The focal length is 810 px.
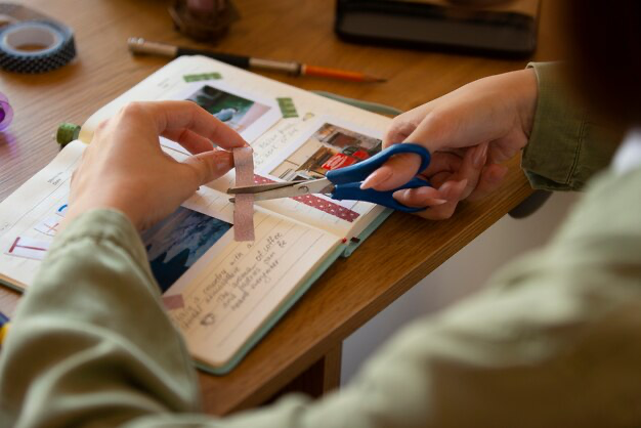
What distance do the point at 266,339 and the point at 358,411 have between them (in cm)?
25

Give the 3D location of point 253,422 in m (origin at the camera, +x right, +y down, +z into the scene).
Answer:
(-0.04, 0.12, 0.47)

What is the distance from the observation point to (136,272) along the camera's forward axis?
24.6 inches

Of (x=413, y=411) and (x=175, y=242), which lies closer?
(x=413, y=411)

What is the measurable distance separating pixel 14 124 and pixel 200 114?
0.82ft

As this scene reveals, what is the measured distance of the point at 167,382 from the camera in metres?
0.56

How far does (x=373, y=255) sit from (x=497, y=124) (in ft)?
0.63

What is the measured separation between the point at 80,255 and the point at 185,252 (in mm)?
136

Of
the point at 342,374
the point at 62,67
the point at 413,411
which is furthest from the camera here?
the point at 342,374

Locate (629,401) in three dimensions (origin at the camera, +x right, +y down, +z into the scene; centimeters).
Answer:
(16, 10, 42)

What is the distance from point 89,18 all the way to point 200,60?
0.21 m

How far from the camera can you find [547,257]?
0.45 metres

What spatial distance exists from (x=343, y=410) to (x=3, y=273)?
0.40 metres

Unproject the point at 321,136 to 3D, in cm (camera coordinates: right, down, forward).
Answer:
(0, -9, 90)

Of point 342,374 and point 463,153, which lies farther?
point 342,374

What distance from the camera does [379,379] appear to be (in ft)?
1.44

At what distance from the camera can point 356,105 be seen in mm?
961

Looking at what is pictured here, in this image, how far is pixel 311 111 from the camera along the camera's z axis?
934mm

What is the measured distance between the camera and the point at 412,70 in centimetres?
105

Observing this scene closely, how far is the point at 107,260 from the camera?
0.62m

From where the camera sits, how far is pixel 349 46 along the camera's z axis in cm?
108

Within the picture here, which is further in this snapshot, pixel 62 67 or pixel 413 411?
pixel 62 67

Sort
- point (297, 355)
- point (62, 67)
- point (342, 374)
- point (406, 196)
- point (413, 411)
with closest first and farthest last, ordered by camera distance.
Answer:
point (413, 411) < point (297, 355) < point (406, 196) < point (62, 67) < point (342, 374)
